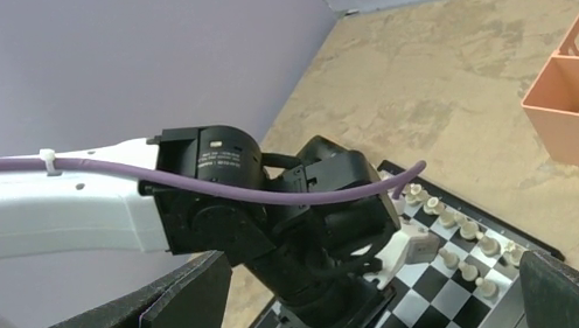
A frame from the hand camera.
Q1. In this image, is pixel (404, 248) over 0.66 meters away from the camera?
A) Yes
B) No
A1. B)

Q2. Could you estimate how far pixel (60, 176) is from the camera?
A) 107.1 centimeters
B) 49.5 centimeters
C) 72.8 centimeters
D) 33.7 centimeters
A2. D)

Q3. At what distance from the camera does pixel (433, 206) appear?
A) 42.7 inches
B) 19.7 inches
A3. B)

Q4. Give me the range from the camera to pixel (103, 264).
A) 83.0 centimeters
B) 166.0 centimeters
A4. A)

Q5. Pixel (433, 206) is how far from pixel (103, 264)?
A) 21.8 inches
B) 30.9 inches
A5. A)

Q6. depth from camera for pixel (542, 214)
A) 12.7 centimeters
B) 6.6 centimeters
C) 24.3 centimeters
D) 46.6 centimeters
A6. D)

